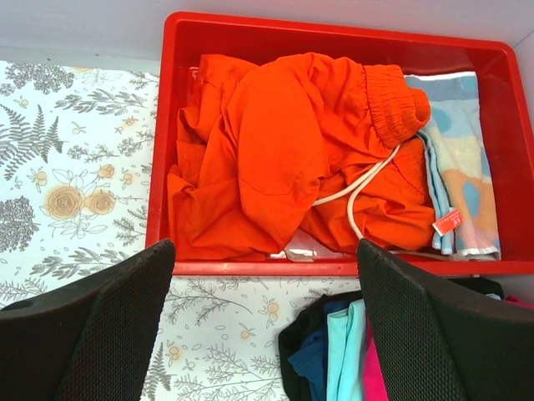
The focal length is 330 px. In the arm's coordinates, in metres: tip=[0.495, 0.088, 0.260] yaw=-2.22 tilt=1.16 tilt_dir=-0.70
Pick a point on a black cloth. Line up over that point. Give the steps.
Black cloth: at (310, 319)
Where the gripper would land: (245, 274)
Error right in the picture: about 0.073 m
Error up in the picture: about -0.043 m
Picture right, in the arm's axes = (cos(yaw), sin(yaw)) = (cos(-2.22), sin(-2.22)) = (-0.605, -0.797)
Picture up, in the arm's axes = (-sin(yaw), cos(yaw)) = (0.797, -0.605)
Move = error right * picture right + error up * picture up = 0.073 * (-0.605, -0.797) + (-0.043) * (0.797, -0.605) = (-0.078, -0.032) m
New position = tip + move = (0.495, 0.088) + (-0.078, -0.032) = (0.417, 0.056) m
Length of the move = sqrt((-0.078)^2 + (-0.032)^2) = 0.084 m
Lined up before the move (within 0.02 m)? 0.084 >= 0.02, so no
